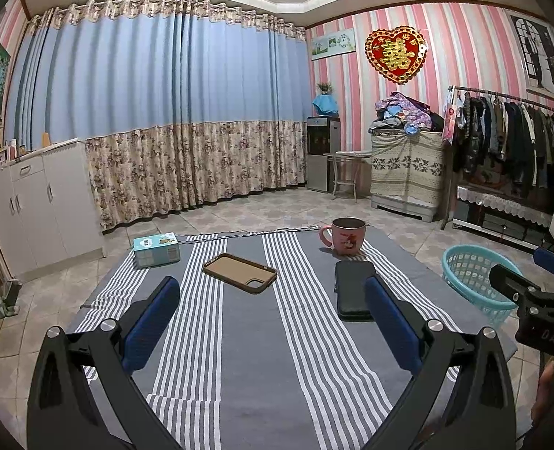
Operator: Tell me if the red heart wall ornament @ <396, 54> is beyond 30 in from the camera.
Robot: yes
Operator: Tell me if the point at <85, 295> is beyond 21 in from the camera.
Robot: yes
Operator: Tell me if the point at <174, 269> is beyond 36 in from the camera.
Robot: no
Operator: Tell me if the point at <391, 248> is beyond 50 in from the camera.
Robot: no
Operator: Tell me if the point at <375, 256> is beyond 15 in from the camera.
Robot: yes
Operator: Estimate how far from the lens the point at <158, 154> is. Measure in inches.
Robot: 77.9 in
